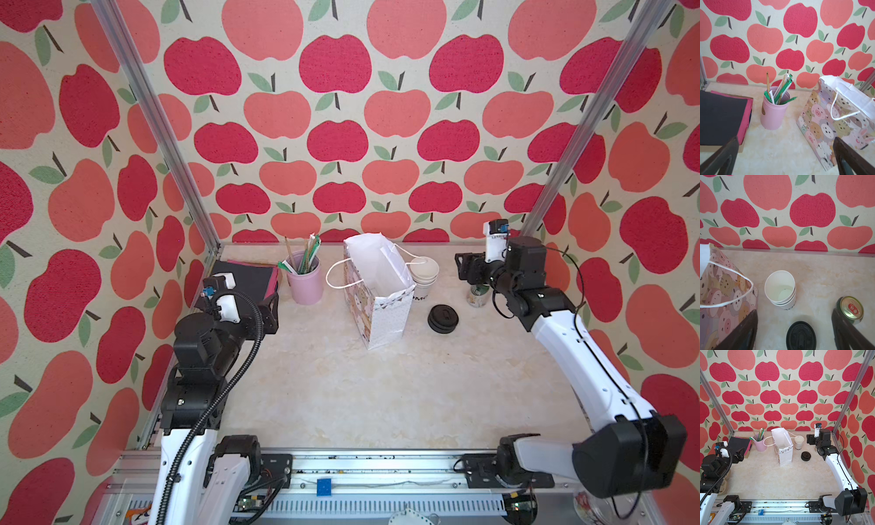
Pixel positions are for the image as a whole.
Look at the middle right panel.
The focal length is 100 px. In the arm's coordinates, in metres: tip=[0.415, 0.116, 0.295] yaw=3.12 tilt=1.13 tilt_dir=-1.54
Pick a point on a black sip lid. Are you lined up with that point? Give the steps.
Black sip lid: at (800, 335)
Where the gripper would land, going straight down: (803, 331)
Error right in the picture: about -0.009 m
Error up in the picture: about -0.009 m
Picture right, in the arm's axes = (cos(yaw), sin(yaw)) = (cos(3.12), sin(3.12)) = (-1.000, 0.022)
Picture up, in the arm's axes = (-sin(yaw), cos(yaw)) = (-0.022, -1.000)
Move = error right * picture right + error up * picture up = -0.009 * (-1.000, 0.022) + (-0.009) * (-0.022, -1.000) = (0.009, 0.009) m
Target = tip + move = (0.415, 0.116) + (0.009, 0.009) = (0.424, 0.125) m
Length of the move = sqrt(0.009^2 + 0.009^2) = 0.013 m
Lined up (within 0.02 m)? 0.013 < 0.02, so yes
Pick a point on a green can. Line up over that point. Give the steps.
Green can: at (851, 308)
Where the gripper would land, going straight down: (803, 331)
Error right in the picture: about 0.127 m
Error up in the picture: about 0.040 m
Picture right, in the arm's axes = (cos(yaw), sin(yaw)) = (cos(3.12), sin(3.12)) = (-1.000, 0.022)
Picture up, in the arm's axes = (-sin(yaw), cos(yaw)) = (-0.022, -1.000)
Move = error right * picture right + error up * picture up = 0.127 * (-1.000, 0.022) + 0.040 * (-0.022, -1.000) = (-0.128, -0.037) m
Target = tip + move = (0.415, 0.116) + (-0.128, -0.037) = (0.287, 0.079) m
Length of the move = sqrt((-0.128)^2 + (-0.037)^2) = 0.133 m
Lined up before moving (within 0.02 m)? 0.133 >= 0.02, so no
